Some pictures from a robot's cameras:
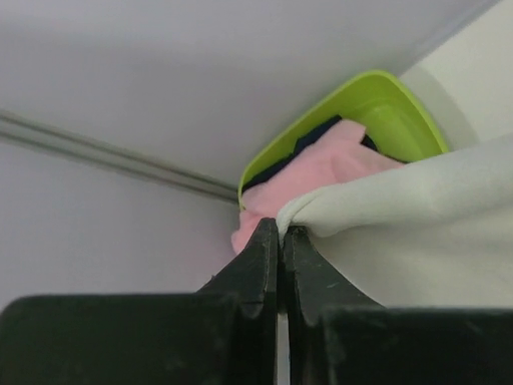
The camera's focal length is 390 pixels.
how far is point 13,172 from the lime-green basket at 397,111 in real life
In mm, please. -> 567
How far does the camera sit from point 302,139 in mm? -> 690
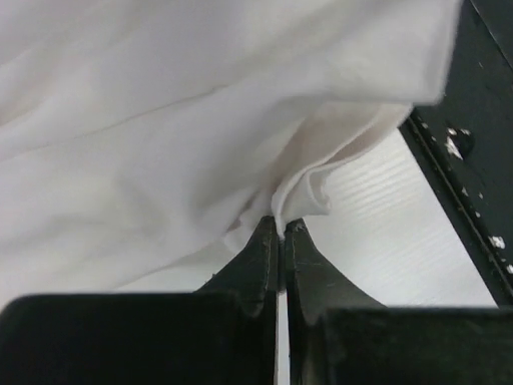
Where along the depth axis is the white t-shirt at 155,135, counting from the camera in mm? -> 222
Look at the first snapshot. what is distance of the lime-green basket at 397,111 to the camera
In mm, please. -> 628
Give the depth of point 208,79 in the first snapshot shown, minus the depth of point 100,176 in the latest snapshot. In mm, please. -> 348
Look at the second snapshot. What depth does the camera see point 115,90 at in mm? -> 229
